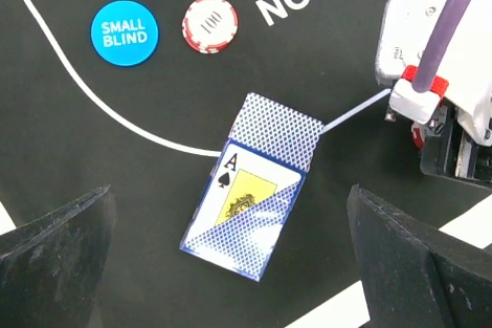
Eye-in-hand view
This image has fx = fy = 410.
Prompt: What's the actual width across the blue small-blind disc? Give it in meters. Answer in JSON.
Response: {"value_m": 0.051}

